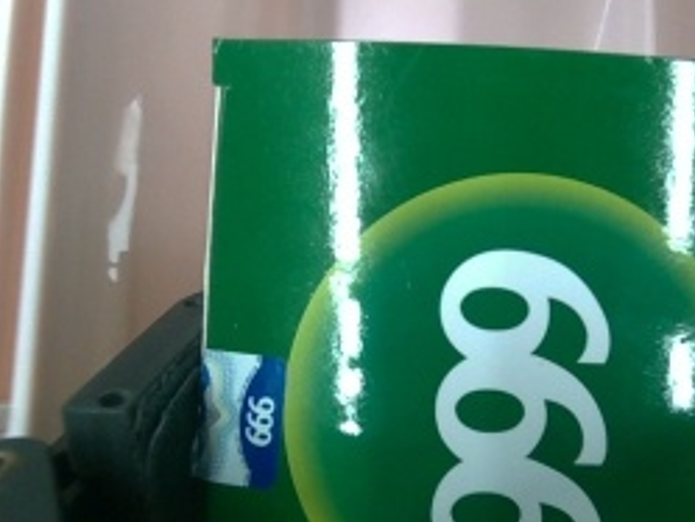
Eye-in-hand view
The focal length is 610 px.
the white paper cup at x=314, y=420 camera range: No white paper cup visible
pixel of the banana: Not found
depth to the green box at x=514, y=350: 7.0 cm
depth reading for point x=562, y=498: 6.8 cm
point x=556, y=101 depth estimate: 7.1 cm
